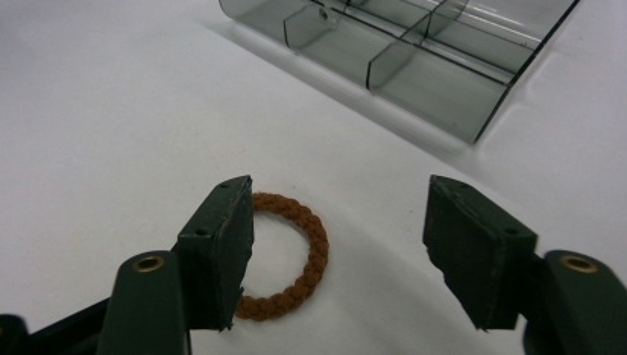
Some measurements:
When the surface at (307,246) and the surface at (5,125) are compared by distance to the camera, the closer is the surface at (307,246).
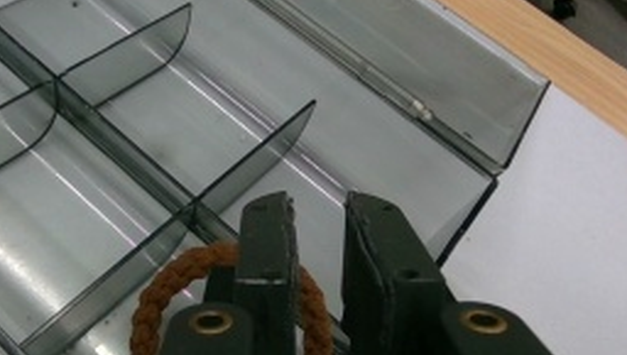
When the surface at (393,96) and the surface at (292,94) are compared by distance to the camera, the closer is the surface at (393,96).
